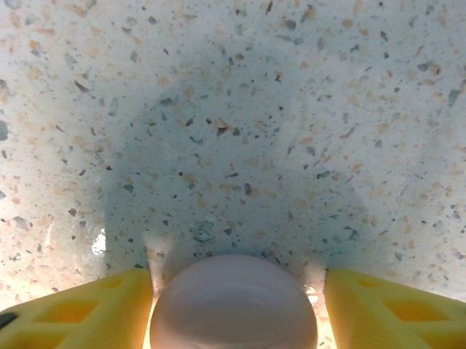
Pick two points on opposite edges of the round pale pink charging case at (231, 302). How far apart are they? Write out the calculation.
Physical size ≈ 4.3 cm
Opposite edges: (157, 302), (309, 302)
Size in pixels = 309 - 157 = 152 px
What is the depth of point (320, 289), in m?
0.094
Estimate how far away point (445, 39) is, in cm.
7.3
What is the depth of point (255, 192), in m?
0.085
